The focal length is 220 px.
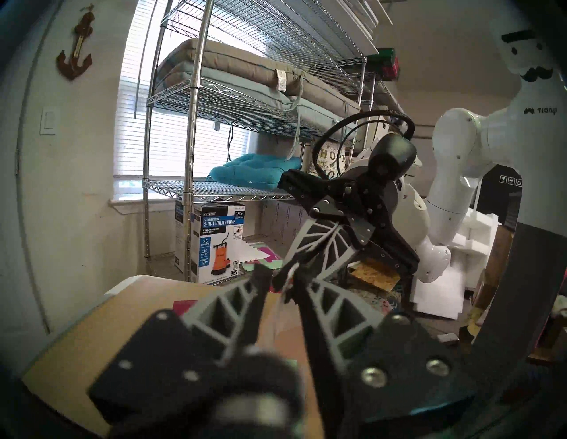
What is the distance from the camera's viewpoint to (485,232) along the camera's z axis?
196.2 cm

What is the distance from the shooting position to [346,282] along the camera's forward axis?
2.025m

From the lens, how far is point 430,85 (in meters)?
3.273

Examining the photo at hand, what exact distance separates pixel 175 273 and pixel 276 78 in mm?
1028

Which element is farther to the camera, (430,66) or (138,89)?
(430,66)

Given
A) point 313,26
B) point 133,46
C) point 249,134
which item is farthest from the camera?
point 249,134

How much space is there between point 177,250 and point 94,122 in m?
0.682

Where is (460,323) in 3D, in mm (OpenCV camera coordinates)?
(1695, 985, 1742)

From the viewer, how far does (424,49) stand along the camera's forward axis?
8.427ft

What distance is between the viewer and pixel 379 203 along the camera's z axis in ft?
0.557

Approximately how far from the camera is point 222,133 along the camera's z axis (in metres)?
1.356

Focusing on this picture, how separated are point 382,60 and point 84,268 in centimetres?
231.6

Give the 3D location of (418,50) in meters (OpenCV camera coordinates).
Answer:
(2.043, -2.541, 2.639)

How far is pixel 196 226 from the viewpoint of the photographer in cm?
80.4

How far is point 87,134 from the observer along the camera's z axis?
2.479 ft

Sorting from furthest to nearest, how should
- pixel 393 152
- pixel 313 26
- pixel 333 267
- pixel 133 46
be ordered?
1. pixel 313 26
2. pixel 133 46
3. pixel 393 152
4. pixel 333 267

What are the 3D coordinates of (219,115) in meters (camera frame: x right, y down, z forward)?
(-0.336, -0.557, 1.099)

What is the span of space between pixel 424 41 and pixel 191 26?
3330mm

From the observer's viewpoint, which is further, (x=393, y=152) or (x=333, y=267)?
(x=393, y=152)

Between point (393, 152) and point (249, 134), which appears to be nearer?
point (393, 152)

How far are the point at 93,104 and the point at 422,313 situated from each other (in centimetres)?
279.9

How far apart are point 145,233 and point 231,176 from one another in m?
0.535

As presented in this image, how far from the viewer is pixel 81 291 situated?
0.871m
